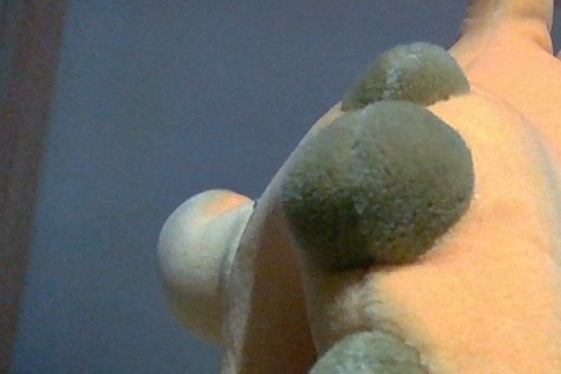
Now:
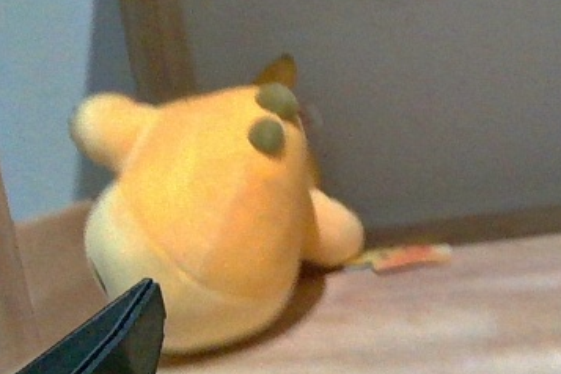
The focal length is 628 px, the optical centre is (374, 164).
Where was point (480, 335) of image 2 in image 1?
out of view
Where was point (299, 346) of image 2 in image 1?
out of view
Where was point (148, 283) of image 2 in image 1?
on the gripper
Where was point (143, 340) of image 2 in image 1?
on the gripper
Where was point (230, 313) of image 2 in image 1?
out of view
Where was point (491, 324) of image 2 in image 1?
out of view
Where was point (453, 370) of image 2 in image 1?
out of view
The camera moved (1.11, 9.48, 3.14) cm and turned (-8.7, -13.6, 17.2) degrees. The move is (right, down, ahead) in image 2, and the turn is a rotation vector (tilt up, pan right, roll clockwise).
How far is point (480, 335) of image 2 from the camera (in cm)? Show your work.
In image 1: out of view, so can't triangulate
Depth ≈ 26.7 cm
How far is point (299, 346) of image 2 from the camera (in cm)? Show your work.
In image 1: out of view, so can't triangulate
Depth ≈ 28.5 cm
